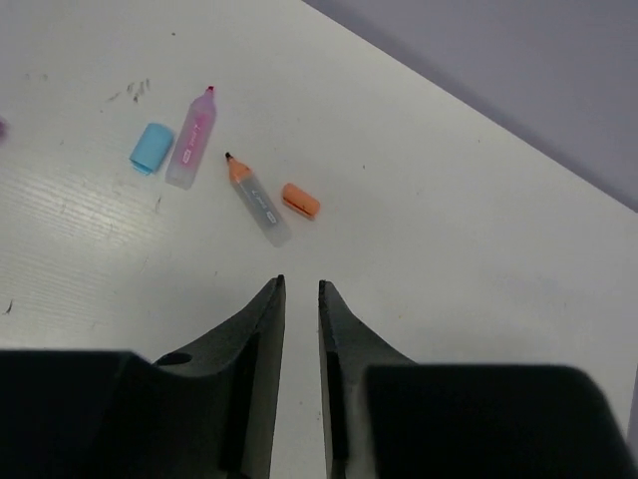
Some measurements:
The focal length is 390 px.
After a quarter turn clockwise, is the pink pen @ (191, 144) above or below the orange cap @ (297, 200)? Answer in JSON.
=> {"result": "above"}
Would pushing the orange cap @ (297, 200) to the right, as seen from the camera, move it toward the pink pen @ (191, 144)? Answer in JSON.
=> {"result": "no"}
